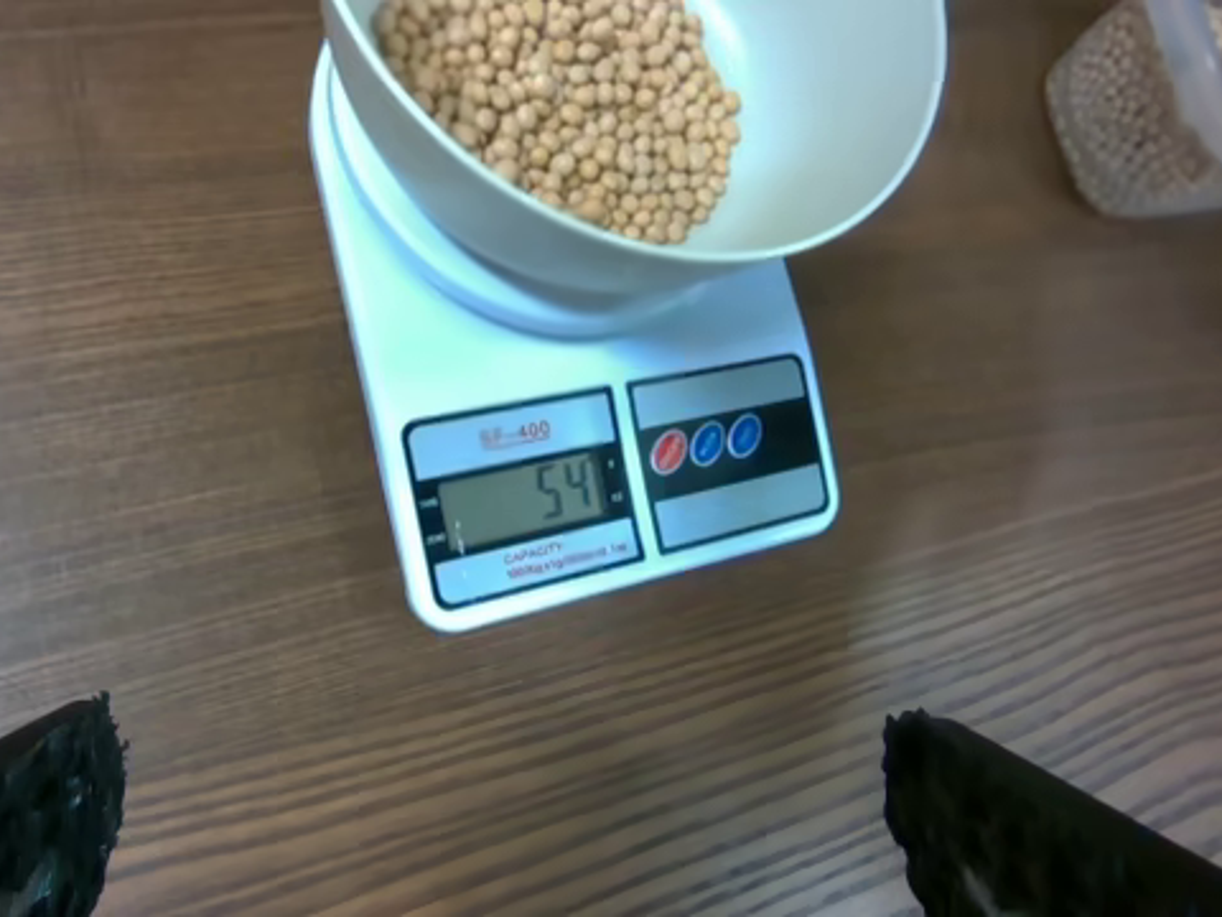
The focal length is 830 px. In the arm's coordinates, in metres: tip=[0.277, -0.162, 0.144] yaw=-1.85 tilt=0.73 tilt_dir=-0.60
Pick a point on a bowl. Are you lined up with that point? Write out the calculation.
Bowl: at (826, 154)
Going straight down, the gripper lands at: (374, 692)
Error right in the image ≈ 0.112 m
Error up in the image ≈ 0.152 m
Image right, in the arm's axes = (cos(yaw), sin(yaw)) = (cos(-1.85), sin(-1.85)) = (-0.276, -0.961)
Image up, in the arm's axes = (-sin(yaw), cos(yaw)) = (0.961, -0.276)
Move = error right × image right + error up × image up = 0.112 × (-0.276, -0.961) + 0.152 × (0.961, -0.276) = (0.115, -0.150) m
New position = tip + move = (0.277, -0.162) + (0.115, -0.150) = (0.392, -0.312) m
Distance to move = √(0.115² + (-0.150)²) = 0.189 m
Lined up (within 0.02 m)? 0.189 ≥ 0.02, so no
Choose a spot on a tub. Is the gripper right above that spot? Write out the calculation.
Tub: at (1200, 95)
Going straight down, the gripper lands at: (374, 692)
Error right in the image ≈ 0.285 m
Error up in the image ≈ 0.214 m
Image right, in the arm's axes = (cos(yaw), sin(yaw)) = (cos(-1.85), sin(-1.85)) = (-0.276, -0.961)
Image up, in the arm's axes = (-sin(yaw), cos(yaw)) = (0.961, -0.276)
Move = error right × image right + error up × image up = 0.285 × (-0.276, -0.961) + 0.214 × (0.961, -0.276) = (0.127, -0.333) m
New position = tip + move = (0.277, -0.162) + (0.127, -0.333) = (0.404, -0.495) m
Distance to move = √(0.127² + (-0.333)²) = 0.356 m
Lined up (within 0.02 m)? 0.356 ≥ 0.02, so no
